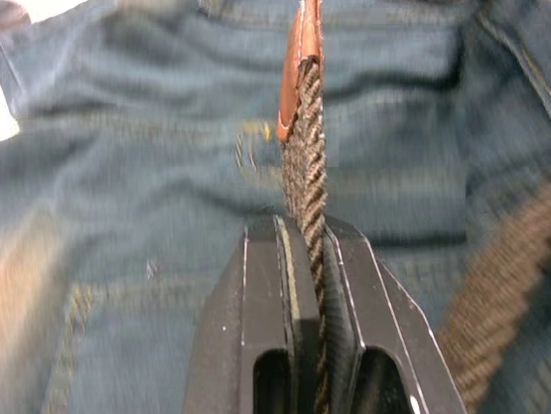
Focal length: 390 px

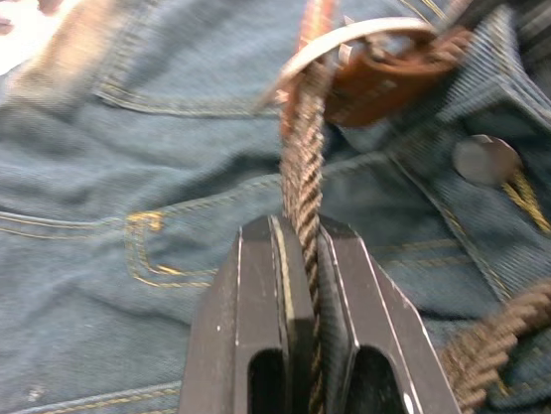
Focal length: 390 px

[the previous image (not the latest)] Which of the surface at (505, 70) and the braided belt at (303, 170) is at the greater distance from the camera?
the surface at (505, 70)

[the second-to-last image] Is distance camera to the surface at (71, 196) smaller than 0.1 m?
no

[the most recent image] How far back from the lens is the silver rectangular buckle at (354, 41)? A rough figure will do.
0.09 m

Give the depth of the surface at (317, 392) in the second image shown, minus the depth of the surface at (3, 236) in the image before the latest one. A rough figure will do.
-0.16 m

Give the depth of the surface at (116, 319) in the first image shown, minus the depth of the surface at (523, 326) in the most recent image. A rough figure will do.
0.06 m

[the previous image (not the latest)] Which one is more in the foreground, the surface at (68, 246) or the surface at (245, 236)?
the surface at (245, 236)

